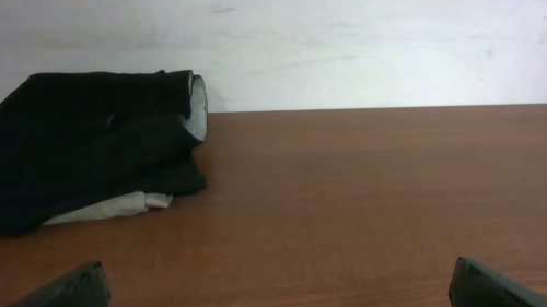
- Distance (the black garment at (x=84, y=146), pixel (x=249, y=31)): 30.7 centimeters
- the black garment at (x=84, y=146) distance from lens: 37.7 centimeters
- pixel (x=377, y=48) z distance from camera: 58.5 centimeters
